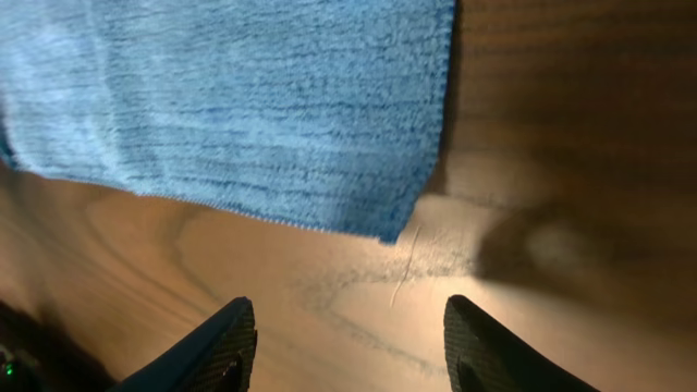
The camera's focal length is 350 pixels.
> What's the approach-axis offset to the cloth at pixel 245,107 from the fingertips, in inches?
Approx. 2 in.
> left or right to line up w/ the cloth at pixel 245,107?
Left, as far as I can tell.
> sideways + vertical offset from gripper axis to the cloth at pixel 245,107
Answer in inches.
Shift 1 in left and 2 in up.
